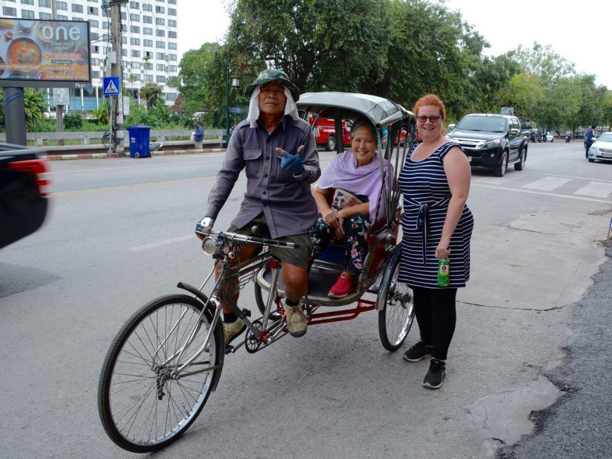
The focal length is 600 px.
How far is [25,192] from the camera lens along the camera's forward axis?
5496 mm

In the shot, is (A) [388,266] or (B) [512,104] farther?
(B) [512,104]

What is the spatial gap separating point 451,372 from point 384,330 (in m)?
0.54

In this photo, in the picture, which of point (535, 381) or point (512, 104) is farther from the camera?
point (512, 104)

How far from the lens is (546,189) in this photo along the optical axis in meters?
15.2

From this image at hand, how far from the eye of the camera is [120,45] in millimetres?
22163

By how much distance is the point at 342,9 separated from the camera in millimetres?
27644

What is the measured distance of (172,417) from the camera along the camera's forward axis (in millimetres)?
3279

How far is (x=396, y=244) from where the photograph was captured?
4514 mm

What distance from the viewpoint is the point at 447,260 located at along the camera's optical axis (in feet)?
12.2

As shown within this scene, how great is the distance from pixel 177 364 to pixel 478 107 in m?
49.4

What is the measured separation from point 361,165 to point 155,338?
2039 mm

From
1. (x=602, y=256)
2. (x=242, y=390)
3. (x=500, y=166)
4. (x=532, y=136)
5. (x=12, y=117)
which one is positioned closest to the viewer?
(x=242, y=390)

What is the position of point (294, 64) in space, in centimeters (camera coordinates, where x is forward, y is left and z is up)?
(2976, 59, 821)

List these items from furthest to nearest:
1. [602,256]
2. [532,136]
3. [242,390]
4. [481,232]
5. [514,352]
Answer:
[532,136], [481,232], [602,256], [514,352], [242,390]

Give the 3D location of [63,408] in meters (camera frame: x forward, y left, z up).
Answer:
(3.43, 1.38, -1.02)

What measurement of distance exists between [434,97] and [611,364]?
7.36ft

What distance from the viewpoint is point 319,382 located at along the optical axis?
3.91 metres

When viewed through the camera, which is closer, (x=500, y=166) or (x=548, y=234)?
(x=548, y=234)

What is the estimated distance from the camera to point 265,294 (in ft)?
18.2

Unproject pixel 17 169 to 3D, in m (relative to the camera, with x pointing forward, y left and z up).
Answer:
(5.40, 2.59, 0.54)

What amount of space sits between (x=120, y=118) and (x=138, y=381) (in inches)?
810

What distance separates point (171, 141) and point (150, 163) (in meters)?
14.2
